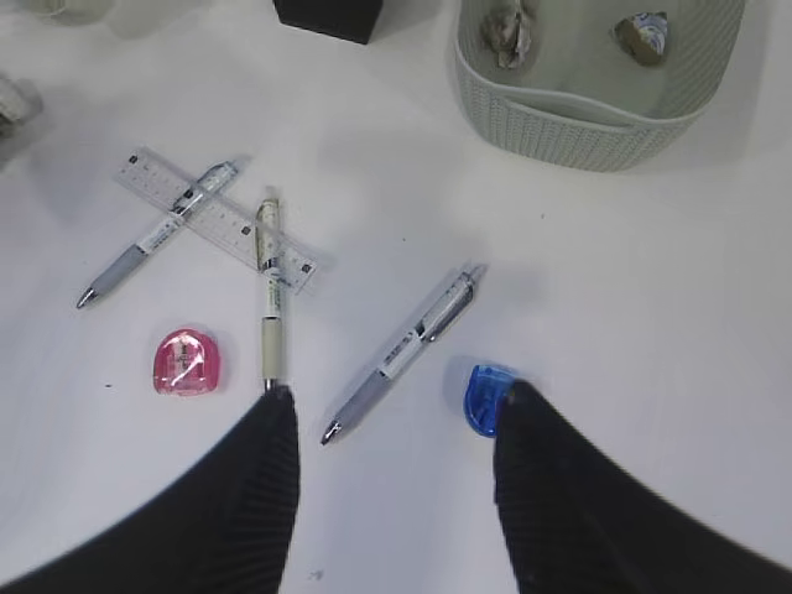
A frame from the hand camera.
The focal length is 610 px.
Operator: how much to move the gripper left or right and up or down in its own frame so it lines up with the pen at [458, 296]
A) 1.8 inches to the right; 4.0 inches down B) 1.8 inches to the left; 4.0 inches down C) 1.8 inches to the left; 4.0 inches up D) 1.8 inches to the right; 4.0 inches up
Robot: A)
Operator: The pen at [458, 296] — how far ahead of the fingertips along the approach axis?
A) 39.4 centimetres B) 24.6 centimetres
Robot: B)
